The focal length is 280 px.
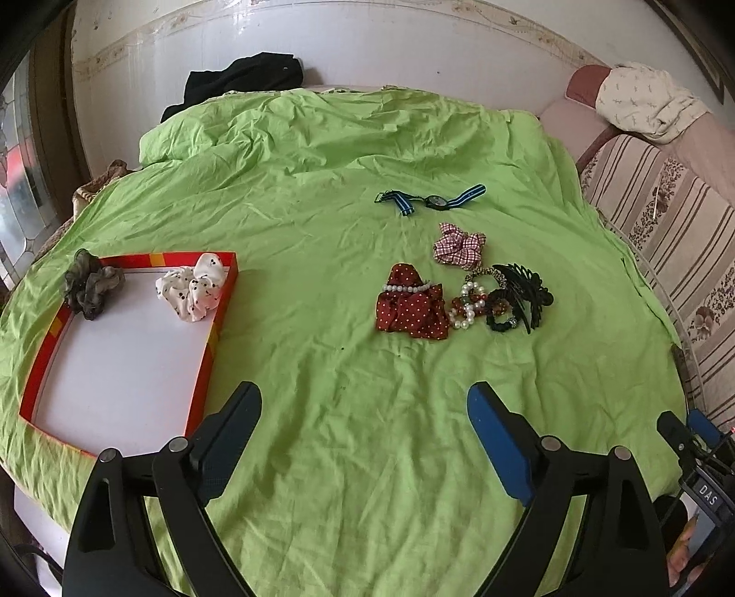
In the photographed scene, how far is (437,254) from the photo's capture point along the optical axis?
1.221ft

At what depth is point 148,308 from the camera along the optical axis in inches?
10.57

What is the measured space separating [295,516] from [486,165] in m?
0.69

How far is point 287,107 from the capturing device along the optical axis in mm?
490

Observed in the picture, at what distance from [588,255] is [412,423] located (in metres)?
0.48

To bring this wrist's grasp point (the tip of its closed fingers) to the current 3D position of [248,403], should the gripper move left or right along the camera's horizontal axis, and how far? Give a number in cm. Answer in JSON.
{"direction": "left", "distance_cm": 4.4}

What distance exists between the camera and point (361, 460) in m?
0.20

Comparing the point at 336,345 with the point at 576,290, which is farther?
the point at 576,290

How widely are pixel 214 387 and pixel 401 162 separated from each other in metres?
0.52

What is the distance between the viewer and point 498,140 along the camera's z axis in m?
0.52

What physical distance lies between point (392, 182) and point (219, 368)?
0.46m

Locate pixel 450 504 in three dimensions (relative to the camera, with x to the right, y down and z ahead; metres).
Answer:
(0.067, 0.155, 0.174)

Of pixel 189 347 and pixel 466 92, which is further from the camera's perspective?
pixel 466 92

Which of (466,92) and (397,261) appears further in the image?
(466,92)

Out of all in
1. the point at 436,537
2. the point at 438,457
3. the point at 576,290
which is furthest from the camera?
the point at 576,290

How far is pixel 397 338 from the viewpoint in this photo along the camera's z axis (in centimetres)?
29.1

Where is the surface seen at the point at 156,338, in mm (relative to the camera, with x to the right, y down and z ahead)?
(-228, 34, 245)

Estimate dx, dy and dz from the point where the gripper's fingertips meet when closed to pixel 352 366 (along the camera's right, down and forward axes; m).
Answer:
(-0.012, 0.021, 0.132)

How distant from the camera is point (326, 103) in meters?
0.49

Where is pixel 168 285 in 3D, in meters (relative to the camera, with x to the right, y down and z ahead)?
(-0.212, -0.023, 0.250)

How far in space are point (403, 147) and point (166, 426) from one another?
615 millimetres

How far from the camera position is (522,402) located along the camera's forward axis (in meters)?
0.23

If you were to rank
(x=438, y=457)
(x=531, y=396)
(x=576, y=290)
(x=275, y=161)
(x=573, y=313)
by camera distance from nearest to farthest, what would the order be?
(x=438, y=457) < (x=531, y=396) < (x=573, y=313) < (x=576, y=290) < (x=275, y=161)

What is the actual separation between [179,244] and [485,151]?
2.113 ft

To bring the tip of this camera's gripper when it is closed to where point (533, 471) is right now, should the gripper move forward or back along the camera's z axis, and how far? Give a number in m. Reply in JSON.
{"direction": "back", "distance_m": 0.072}

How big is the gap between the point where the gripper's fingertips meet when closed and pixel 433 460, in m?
0.13

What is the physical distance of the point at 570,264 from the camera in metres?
0.41
